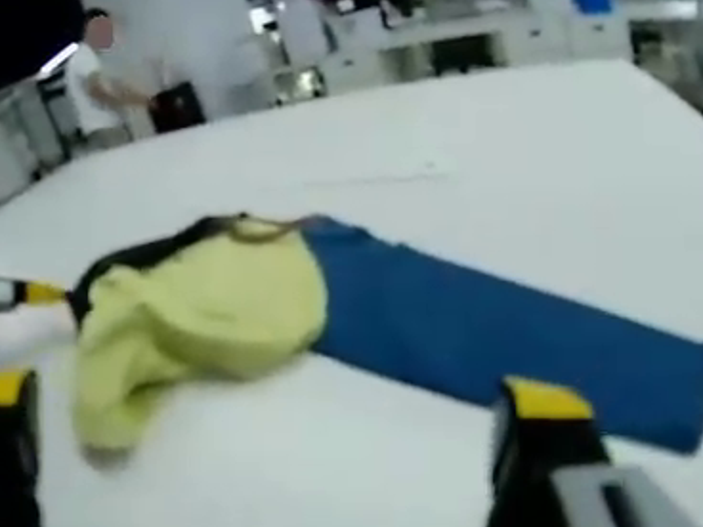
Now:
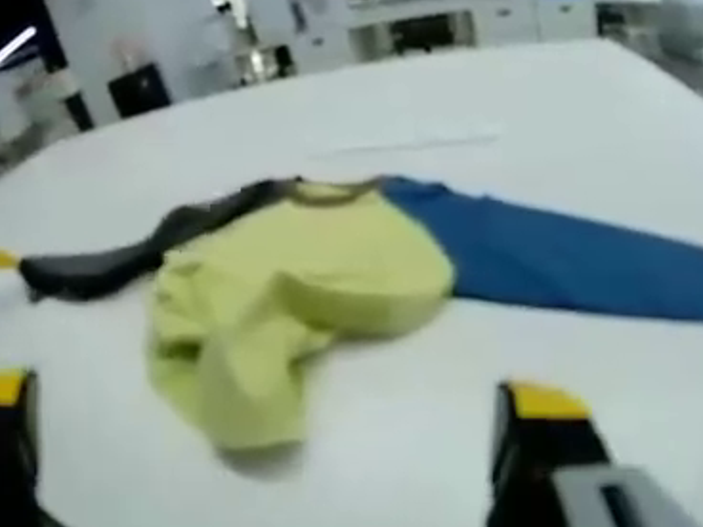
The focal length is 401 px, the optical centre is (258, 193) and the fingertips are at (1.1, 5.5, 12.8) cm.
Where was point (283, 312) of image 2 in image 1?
[146, 340]
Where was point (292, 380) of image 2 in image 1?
[132, 401]
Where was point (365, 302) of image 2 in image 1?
[214, 343]
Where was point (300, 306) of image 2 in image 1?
[162, 337]
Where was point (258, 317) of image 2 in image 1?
[112, 342]
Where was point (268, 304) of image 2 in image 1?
[130, 330]
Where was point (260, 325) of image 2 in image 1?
[113, 348]
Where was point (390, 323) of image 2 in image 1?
[238, 368]
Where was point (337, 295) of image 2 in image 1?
[190, 332]
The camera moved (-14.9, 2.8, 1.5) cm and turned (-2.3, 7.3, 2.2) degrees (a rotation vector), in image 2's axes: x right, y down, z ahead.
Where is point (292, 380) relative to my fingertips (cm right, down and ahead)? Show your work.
Same point in image 1: (132, 401)
Lens distortion: too large to triangulate
Depth by eye ≈ 23.9 cm
Right of the camera ≈ 2.2 cm
Down from the camera ≈ 12.1 cm
From the fingertips = (right, down, depth) − fingertips = (2.2, 12.1, 23.9) − (1.1, 5.5, 12.8) = (1.1, 6.6, 11.1) cm
Would closing now pinch that exact spot? no
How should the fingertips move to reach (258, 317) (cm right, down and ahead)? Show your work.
Same point in image 1: (112, 342)
Lens distortion: too large to triangulate
Depth by eye ≈ 26.3 cm
Right of the camera ≈ 0.0 cm
Down from the camera ≈ 8.5 cm
From the fingertips = (right, down, depth) − fingertips = (0.0, 8.5, 26.3) − (1.1, 5.5, 12.8) = (-1.1, 3.0, 13.5) cm
Would closing now pinch that exact spot? no
